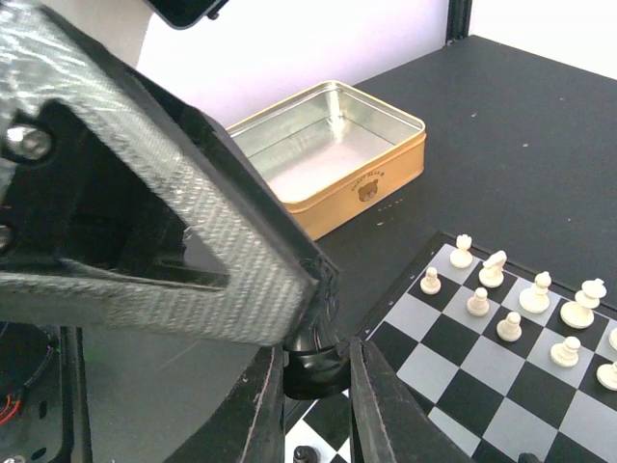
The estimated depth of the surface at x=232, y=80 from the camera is 58 centimeters.
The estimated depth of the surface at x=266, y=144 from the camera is 51 centimeters.
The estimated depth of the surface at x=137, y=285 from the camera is 7 centimeters.
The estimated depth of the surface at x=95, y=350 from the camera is 34 centimeters.
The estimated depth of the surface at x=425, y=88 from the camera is 56 centimeters.
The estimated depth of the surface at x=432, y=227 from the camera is 37 centimeters.
